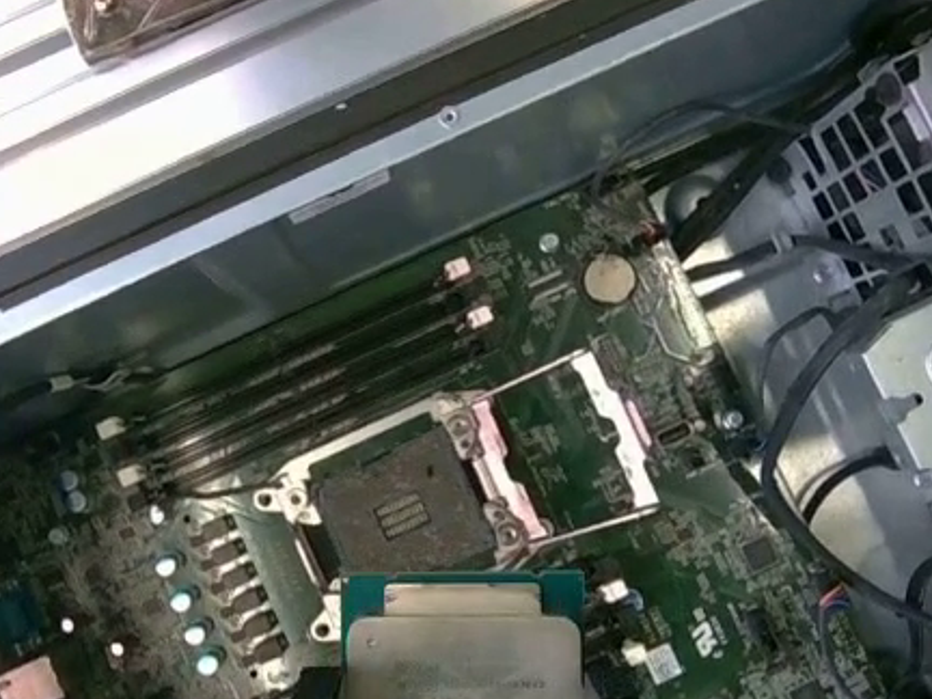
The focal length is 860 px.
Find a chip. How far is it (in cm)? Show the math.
Location: (402, 510)
Opposite edges: (336, 551), (473, 487)
Span in pixels = √((473 - 336)² + (551 - 487)²) = 151 px
Actual span ≈ 5.9 cm
Depth = focal length × actual span / span in pixels = 860 × 5.9 / 151 = 33.6 cm
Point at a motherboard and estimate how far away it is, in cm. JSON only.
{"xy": [516, 402], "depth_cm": 34.1}
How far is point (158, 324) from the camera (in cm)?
29.6
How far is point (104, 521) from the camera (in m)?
0.341
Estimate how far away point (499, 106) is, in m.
0.198
